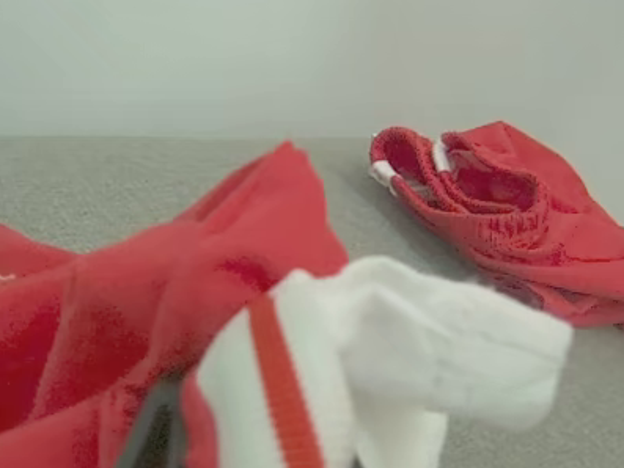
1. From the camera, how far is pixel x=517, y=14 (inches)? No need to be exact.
31 inches
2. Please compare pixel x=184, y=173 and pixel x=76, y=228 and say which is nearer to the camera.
Pixel x=76, y=228
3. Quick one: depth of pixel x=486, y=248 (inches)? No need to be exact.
15 inches
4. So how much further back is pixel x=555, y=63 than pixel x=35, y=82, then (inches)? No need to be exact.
15 inches
